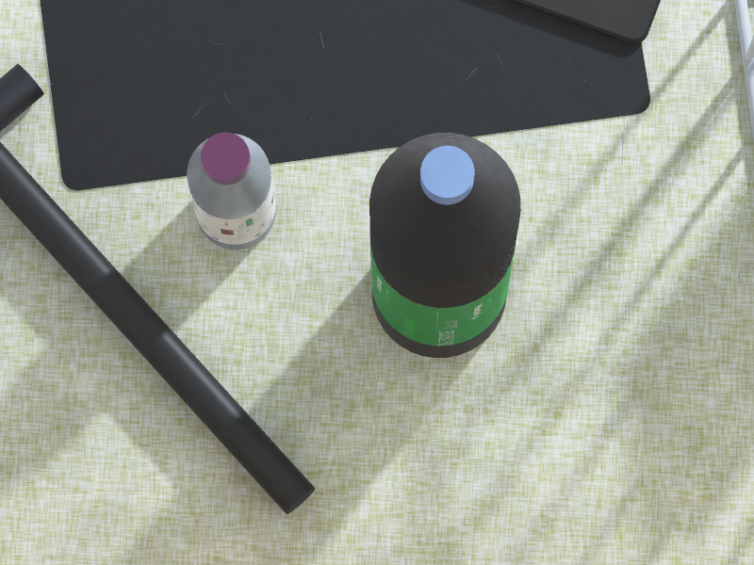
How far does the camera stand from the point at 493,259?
1835mm

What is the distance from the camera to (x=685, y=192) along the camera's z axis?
208.5cm

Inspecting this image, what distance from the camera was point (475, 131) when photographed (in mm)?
2094

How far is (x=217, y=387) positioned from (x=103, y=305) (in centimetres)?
9.2

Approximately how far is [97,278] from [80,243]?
2.6 cm

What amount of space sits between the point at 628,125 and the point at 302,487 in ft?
1.065

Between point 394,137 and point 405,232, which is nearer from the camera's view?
point 405,232

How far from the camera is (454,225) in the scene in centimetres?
180.0

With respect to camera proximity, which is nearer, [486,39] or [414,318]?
[414,318]

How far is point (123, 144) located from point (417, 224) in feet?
1.143

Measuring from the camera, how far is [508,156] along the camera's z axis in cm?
209.1

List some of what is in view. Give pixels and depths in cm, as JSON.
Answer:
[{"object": "bottle", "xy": [232, 190], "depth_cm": 196.5}]

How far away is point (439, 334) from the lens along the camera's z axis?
198.9cm

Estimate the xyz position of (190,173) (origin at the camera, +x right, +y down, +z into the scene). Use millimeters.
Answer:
(-116, -68, 1983)

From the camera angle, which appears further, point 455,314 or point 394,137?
point 394,137

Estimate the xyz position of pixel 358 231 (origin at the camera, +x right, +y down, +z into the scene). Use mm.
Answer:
(-12, -34, 2081)

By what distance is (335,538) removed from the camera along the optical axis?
2037mm

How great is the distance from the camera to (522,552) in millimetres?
2034
